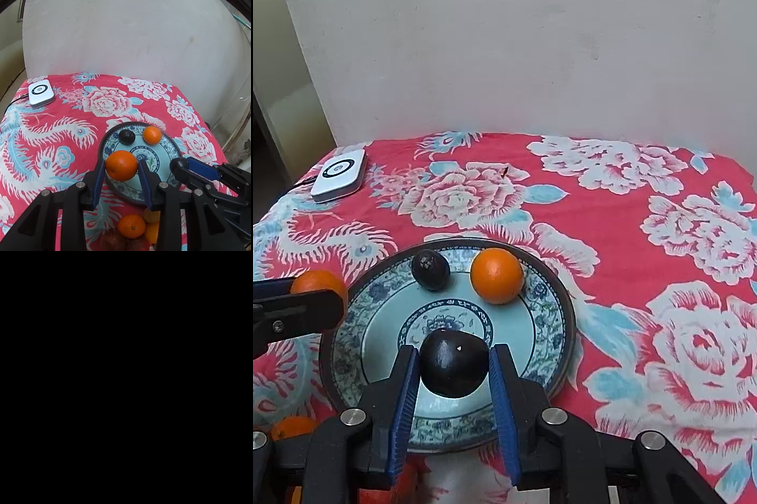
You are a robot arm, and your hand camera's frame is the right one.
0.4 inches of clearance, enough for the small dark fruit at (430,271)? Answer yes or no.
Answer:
No.
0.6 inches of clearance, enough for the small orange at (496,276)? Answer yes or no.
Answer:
No.
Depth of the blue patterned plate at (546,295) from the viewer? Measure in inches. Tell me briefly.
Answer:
Roughly 7.4 inches.
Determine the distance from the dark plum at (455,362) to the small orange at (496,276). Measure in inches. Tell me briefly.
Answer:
roughly 3.1 inches
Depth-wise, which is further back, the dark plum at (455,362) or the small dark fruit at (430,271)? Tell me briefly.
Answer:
The small dark fruit, by depth.
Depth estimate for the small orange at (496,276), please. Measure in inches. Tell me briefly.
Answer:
The small orange at (496,276) sits about 7.3 inches away.
